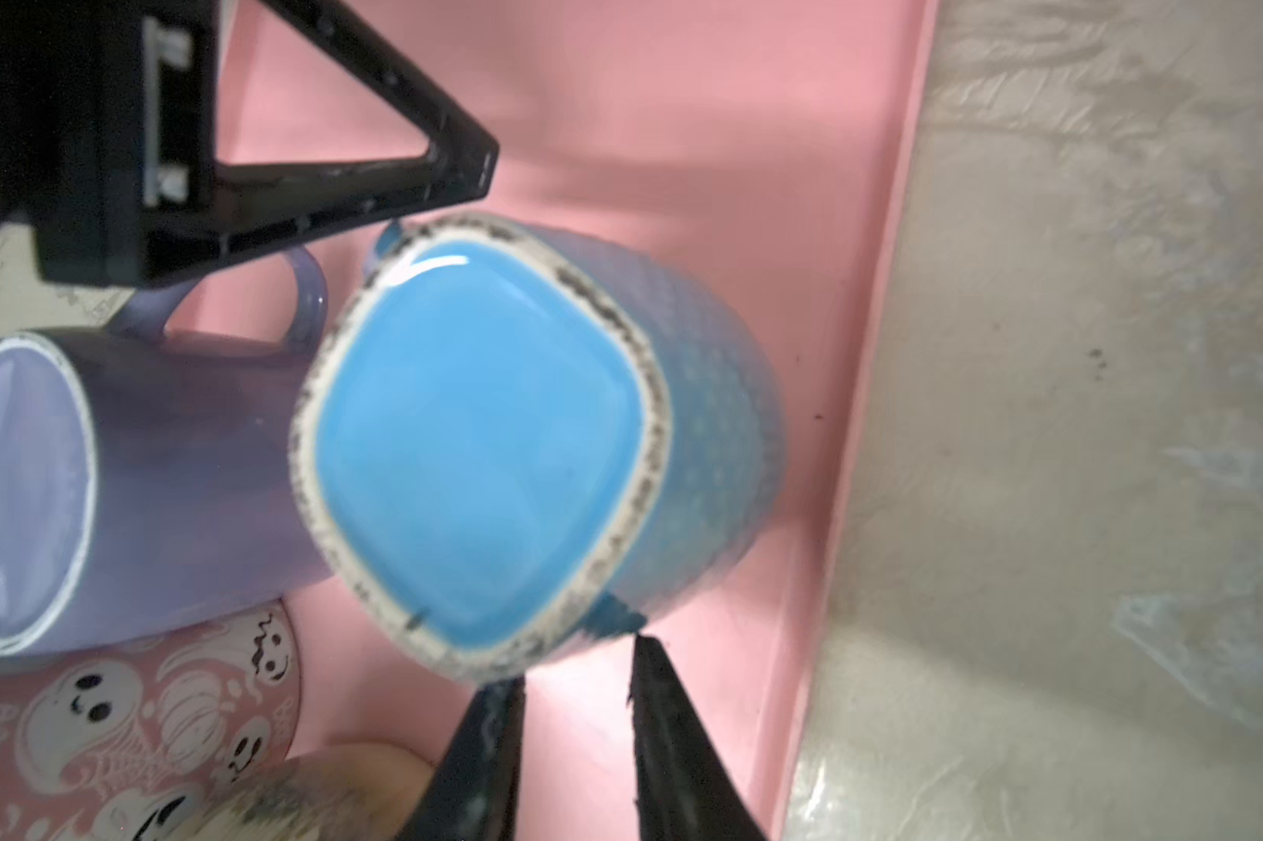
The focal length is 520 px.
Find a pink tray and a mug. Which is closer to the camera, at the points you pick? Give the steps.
Pink tray: pixel (689, 68), depth ≈ 16.7 cm
Mug: pixel (113, 525), depth ≈ 12.4 cm
Comparison: 12.4 < 16.7
Closer: mug
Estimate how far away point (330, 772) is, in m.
0.154
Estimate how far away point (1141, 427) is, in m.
0.125
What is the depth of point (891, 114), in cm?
14.4
